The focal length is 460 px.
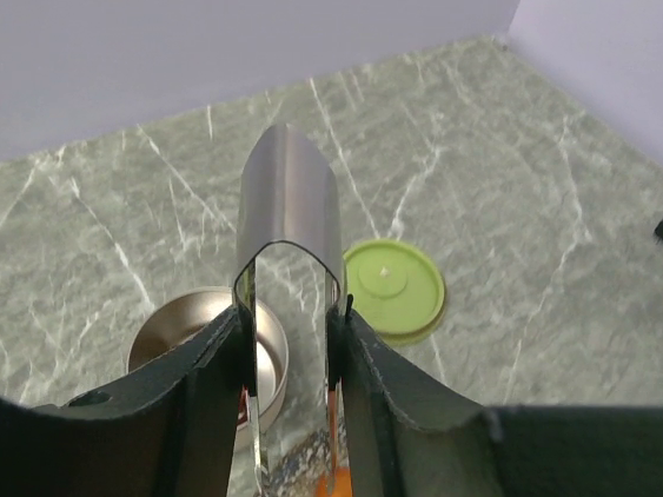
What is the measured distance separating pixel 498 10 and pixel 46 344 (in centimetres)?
77.9

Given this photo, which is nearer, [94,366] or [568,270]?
[94,366]

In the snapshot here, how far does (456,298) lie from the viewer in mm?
454

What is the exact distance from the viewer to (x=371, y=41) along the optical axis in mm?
662

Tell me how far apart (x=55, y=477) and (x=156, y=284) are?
1.337 ft

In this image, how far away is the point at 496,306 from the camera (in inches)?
17.88

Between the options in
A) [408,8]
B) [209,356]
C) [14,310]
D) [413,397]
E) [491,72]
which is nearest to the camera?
[413,397]

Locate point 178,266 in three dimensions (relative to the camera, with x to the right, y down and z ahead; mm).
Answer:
(-149, 18, 441)

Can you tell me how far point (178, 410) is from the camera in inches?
2.90

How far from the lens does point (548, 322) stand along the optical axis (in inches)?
17.70

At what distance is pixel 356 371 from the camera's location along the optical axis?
9.8cm

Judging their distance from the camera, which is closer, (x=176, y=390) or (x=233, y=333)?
(x=176, y=390)

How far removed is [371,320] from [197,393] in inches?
13.57

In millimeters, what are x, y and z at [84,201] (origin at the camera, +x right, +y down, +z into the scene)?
(-262, -49, 476)

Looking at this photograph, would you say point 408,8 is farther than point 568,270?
Yes

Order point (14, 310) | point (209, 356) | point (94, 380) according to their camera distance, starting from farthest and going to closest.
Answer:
point (14, 310) → point (94, 380) → point (209, 356)

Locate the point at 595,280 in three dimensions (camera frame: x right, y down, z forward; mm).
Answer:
(274, 34, 487)

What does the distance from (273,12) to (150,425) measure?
58.1 centimetres

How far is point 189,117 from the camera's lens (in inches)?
22.52

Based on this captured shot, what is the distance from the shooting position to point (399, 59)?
0.70 metres

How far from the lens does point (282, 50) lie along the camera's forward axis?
59.7 cm

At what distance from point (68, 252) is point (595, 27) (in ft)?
2.43

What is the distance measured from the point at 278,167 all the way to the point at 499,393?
343mm
